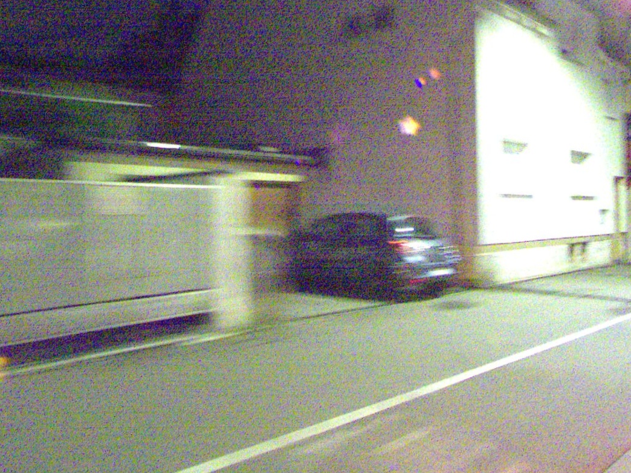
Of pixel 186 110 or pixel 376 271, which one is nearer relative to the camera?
pixel 376 271

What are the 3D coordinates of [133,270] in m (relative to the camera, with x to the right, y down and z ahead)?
(-1.95, 0.36, 6.22)

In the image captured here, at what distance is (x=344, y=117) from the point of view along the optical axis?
47.0 ft

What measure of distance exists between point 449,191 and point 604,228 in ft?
22.1

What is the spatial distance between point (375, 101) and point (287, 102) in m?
2.64

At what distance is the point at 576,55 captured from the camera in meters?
16.3

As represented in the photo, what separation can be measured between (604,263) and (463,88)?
751 centimetres

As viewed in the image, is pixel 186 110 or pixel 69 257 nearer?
pixel 69 257

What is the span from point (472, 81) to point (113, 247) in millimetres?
8706

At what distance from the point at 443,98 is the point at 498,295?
406 centimetres

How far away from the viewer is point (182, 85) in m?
18.2

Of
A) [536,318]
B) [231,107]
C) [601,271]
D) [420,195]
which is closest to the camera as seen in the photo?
[536,318]

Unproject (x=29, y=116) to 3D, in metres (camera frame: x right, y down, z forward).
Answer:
(-4.62, -1.88, 9.08)

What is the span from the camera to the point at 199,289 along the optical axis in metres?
7.71

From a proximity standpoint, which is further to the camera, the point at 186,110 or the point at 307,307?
the point at 186,110

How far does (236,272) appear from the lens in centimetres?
746

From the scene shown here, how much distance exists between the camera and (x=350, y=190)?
14.3 metres

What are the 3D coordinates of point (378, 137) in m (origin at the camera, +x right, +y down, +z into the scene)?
(1.37, -2.14, 13.79)

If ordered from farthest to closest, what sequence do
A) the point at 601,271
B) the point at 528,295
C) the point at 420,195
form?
the point at 601,271
the point at 420,195
the point at 528,295

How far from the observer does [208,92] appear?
57.1ft

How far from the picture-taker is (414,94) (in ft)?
43.2

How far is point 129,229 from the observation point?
6.18m

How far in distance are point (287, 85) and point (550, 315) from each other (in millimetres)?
8752
